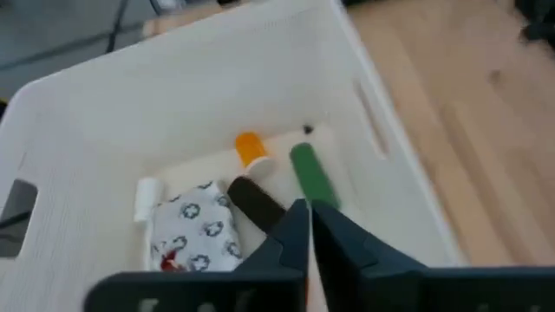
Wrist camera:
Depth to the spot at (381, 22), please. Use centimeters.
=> It's 51.7 centimeters away.
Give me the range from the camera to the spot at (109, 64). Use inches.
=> The spot at (109, 64) sits about 11.9 inches away.
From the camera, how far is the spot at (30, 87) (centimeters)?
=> It's roughly 30.9 centimeters from the lens.
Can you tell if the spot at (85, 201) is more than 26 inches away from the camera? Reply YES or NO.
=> NO
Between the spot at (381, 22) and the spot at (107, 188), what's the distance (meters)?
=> Best guess: 0.533 meters.
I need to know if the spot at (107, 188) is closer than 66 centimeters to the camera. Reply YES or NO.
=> YES
